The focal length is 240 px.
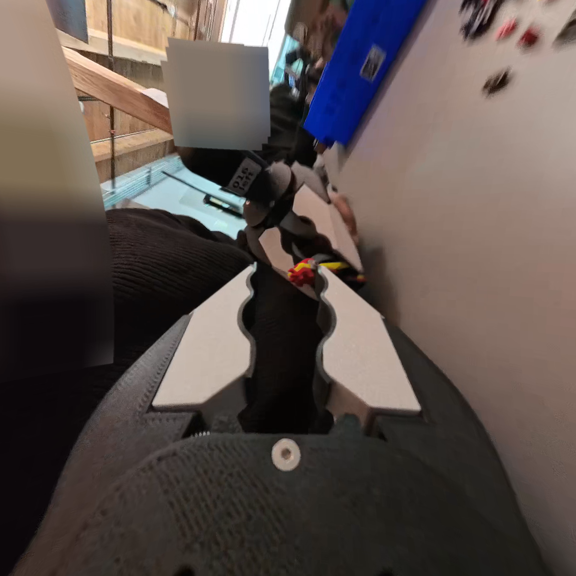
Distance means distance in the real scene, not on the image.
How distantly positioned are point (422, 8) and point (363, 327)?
581 millimetres

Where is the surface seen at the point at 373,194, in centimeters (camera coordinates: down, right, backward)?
(-11.7, 10.7, -30.3)

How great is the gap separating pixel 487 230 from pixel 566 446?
104 millimetres

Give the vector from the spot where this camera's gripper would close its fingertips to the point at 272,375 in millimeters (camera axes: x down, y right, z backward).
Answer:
(88, -13, -52)

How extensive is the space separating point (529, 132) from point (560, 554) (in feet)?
0.61

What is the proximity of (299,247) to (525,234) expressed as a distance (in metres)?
0.19

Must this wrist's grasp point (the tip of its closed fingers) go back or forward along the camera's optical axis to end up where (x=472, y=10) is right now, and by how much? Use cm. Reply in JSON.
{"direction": "forward", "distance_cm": 8.6}

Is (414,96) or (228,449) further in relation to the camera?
(414,96)

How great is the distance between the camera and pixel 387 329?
0.09m

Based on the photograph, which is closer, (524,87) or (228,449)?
(228,449)

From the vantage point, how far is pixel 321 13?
48.2 cm

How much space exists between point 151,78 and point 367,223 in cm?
555.8

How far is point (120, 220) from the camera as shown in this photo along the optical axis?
29.3cm

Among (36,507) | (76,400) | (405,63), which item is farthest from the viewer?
(405,63)

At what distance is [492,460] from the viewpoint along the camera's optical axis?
53 millimetres

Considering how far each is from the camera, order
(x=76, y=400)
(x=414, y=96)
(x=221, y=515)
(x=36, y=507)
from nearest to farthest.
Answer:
(x=221, y=515), (x=36, y=507), (x=76, y=400), (x=414, y=96)

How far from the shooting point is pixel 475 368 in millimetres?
117

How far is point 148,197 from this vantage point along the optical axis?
4256mm

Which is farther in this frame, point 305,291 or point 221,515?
point 305,291

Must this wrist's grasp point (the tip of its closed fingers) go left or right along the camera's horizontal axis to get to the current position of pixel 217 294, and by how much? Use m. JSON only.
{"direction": "left", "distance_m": 0.031}

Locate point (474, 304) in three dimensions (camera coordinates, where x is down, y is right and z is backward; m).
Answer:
(0.009, 0.099, -0.129)

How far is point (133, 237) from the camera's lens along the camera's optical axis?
10.58 inches

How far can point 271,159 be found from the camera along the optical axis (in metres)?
1.10

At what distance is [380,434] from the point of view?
0.198 feet

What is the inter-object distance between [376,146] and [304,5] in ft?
1.37

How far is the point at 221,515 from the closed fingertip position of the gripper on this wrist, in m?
0.12

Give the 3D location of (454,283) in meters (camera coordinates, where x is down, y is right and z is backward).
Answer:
(-0.003, 0.100, -0.145)
